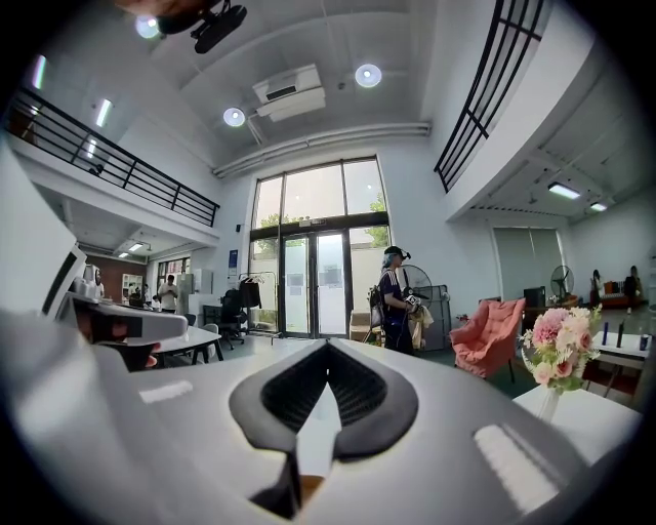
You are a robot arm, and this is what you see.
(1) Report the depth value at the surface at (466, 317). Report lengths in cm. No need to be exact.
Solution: ~212 cm
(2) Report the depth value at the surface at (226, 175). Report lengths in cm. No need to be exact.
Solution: ~398 cm
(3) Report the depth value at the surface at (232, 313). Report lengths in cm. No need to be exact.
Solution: ~291 cm
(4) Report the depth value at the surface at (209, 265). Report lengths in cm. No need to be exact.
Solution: ~379 cm
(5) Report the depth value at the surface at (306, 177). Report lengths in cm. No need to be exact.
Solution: ~386 cm
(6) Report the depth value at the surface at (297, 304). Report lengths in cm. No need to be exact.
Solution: ~341 cm
